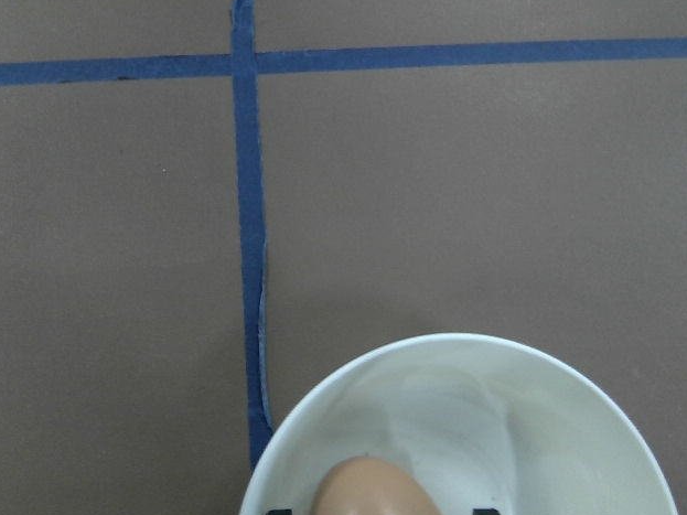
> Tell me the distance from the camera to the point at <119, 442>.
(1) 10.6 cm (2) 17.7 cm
2
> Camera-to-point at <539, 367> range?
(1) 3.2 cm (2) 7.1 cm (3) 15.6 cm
3
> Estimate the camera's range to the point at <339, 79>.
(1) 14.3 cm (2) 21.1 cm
2
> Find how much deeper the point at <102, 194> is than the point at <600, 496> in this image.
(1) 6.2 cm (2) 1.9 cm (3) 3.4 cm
3
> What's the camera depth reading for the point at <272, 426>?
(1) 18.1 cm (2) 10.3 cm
1
